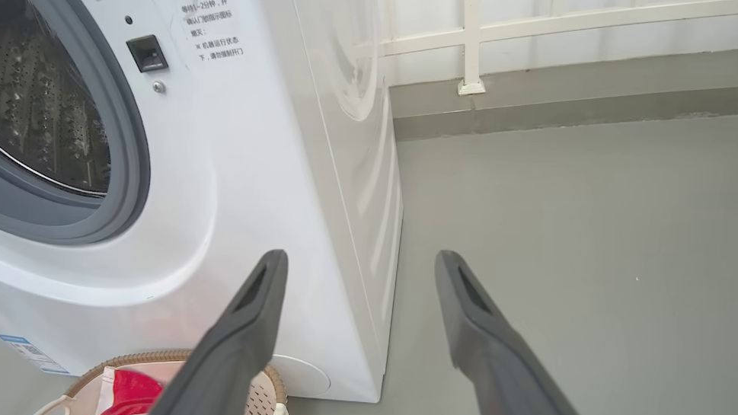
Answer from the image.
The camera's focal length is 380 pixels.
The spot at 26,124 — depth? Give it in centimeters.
Maybe 55.4 centimeters.
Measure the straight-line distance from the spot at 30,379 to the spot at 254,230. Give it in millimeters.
It's about 670 millimeters.
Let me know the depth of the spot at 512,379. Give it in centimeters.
Close to 6.8 centimeters.
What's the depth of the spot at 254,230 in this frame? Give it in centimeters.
Around 30.9 centimeters.
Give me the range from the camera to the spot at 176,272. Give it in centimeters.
About 37.7 centimeters.
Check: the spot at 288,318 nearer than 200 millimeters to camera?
nope
